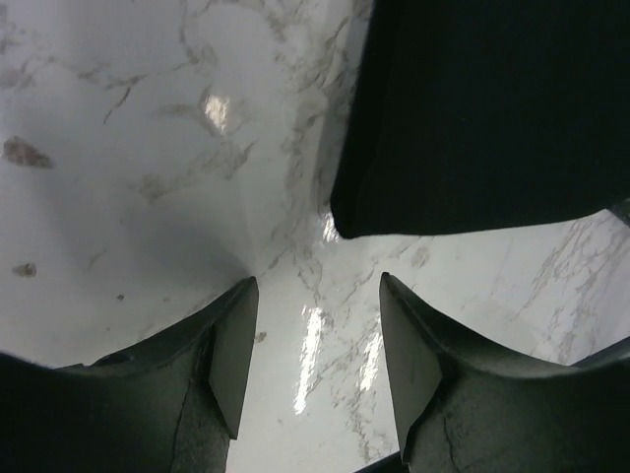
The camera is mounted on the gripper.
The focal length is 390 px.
Could you figure out which of the spot at pixel (170, 345) and the spot at pixel (234, 389) is farther away? The spot at pixel (234, 389)
Camera distance of the spot at pixel (126, 227)? Roughly is fine. 119 millimetres
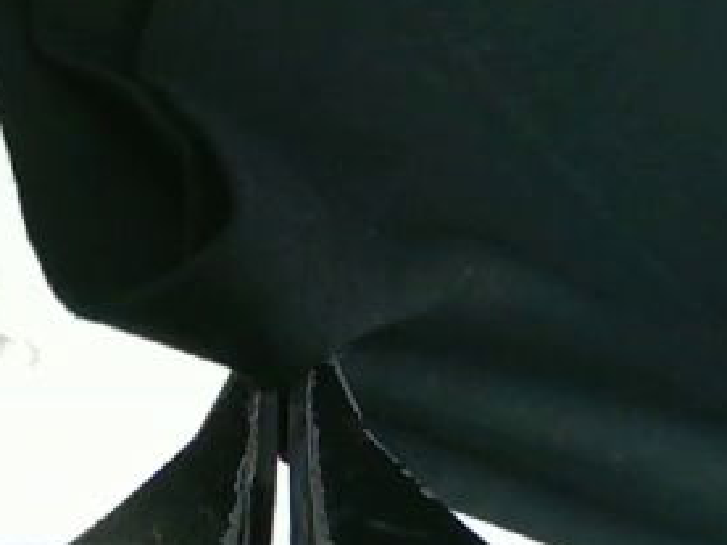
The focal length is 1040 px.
Could you figure out which of the spot at pixel (601, 11) and the spot at pixel (680, 256) is farther away? The spot at pixel (680, 256)
Camera distance of the spot at pixel (504, 283)? Roughly is fine. 301 millimetres
